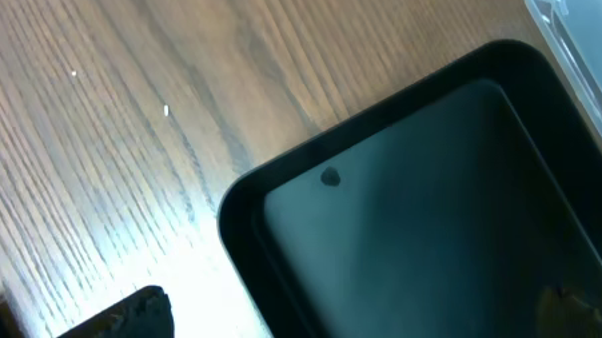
Give me the range from the camera to the spot at pixel (x=16, y=100). Use a full sentence.
Answer:
Along the camera's viewing axis, the spot at pixel (x=16, y=100) is 26.9 cm out.
Is the spot at pixel (x=426, y=187) more than 30 cm from where the picture was taken? Reply YES or NO.
Answer:
NO
What's the length of the vector from the spot at pixel (x=16, y=100) to the spot at pixel (x=375, y=219)? Use a full sentence.
Answer:
The real-world distance between the spot at pixel (x=16, y=100) and the spot at pixel (x=375, y=219) is approximately 21.9 cm.
Need depth of the spot at pixel (x=597, y=151) from the camera. Use a full sentence.
Answer:
The range from the camera to the spot at pixel (x=597, y=151) is 20.9 cm.
Please give distance of the spot at pixel (x=597, y=151) from the spot at pixel (x=410, y=262). Use a full sentence.
Answer:
The Euclidean distance from the spot at pixel (x=597, y=151) to the spot at pixel (x=410, y=262) measures 11.7 cm.
Could you check if the spot at pixel (x=288, y=325) is closer to the camera than 20 cm? Reply YES or NO.
Answer:
NO
Distance, the spot at pixel (x=71, y=258) to the spot at pixel (x=426, y=187)? Use a full sentence.
Answer:
The distance from the spot at pixel (x=71, y=258) to the spot at pixel (x=426, y=187) is 20.6 cm.
I'd like the distance from the camera to the spot at pixel (x=375, y=219). Use a full sentence.
Answer:
The range from the camera to the spot at pixel (x=375, y=219) is 25.0 cm.
